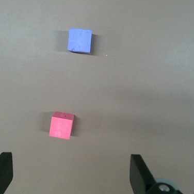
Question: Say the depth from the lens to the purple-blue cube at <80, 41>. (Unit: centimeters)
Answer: 53.6 centimeters

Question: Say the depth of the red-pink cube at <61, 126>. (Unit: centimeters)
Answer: 57.0 centimeters

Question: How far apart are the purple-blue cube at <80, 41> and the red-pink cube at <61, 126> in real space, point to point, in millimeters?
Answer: 243 millimeters

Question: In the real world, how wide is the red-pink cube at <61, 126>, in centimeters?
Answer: 6.3 centimeters

